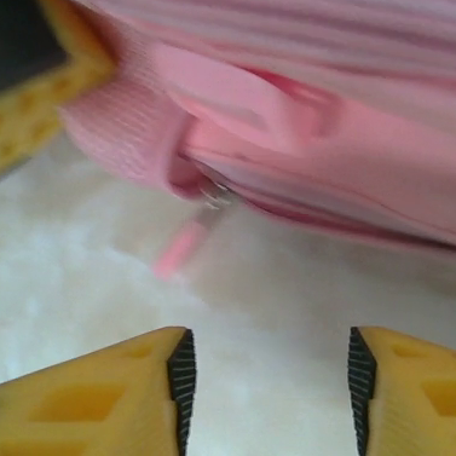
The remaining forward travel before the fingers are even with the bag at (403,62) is 0.7 in.
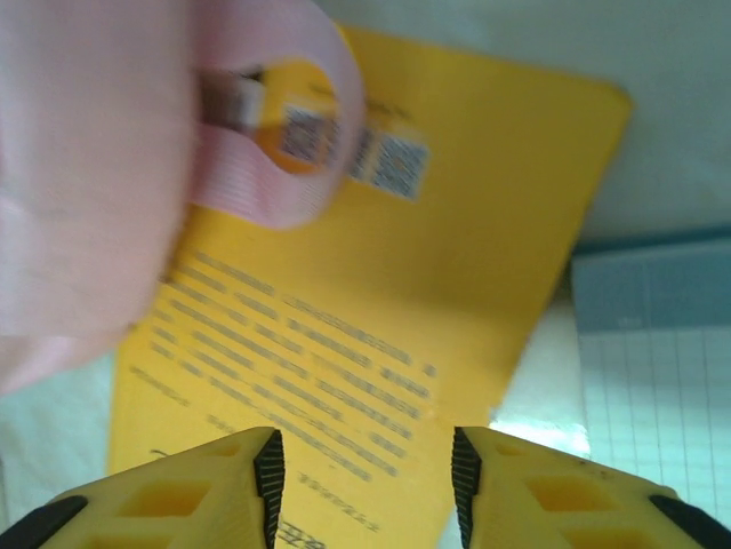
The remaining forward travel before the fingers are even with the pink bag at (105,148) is 1.2 in.
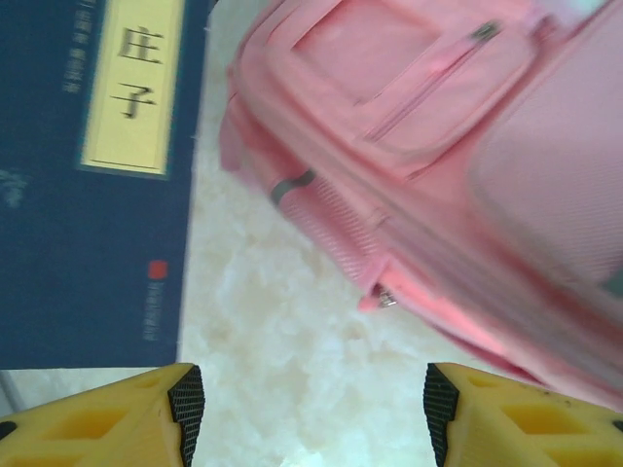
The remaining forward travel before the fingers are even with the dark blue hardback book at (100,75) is 4.2 in.
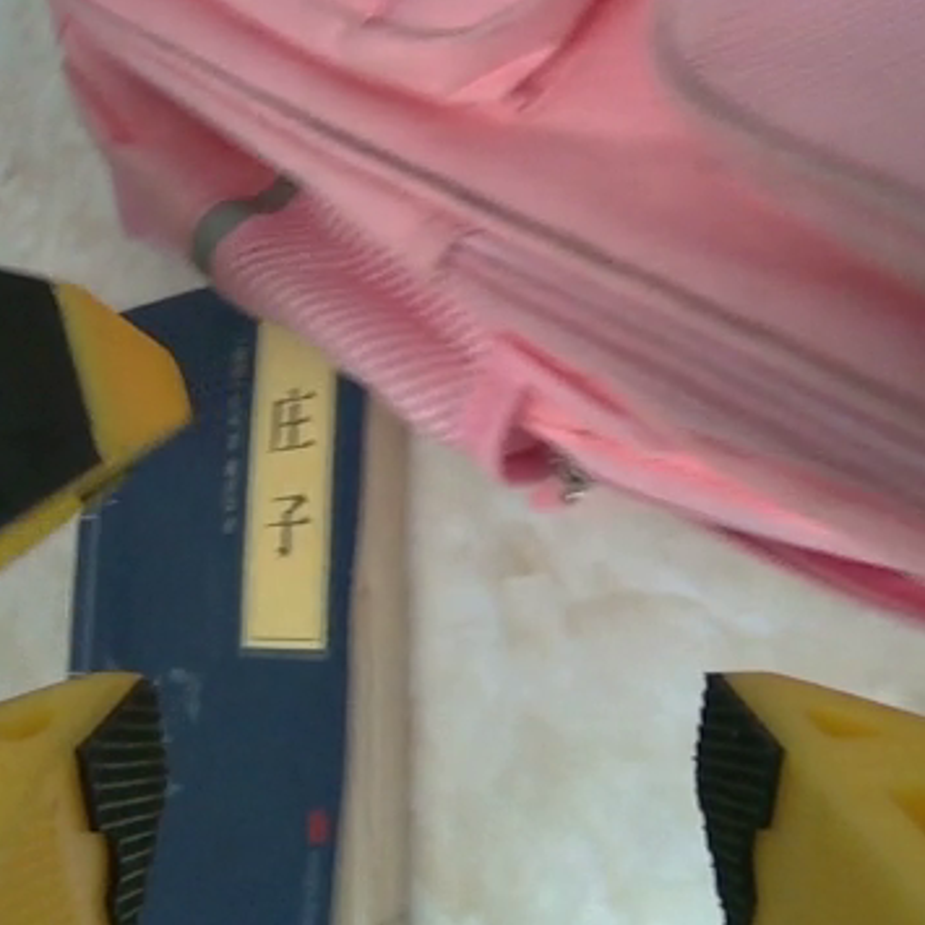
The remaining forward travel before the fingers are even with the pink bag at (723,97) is 3.4 in.
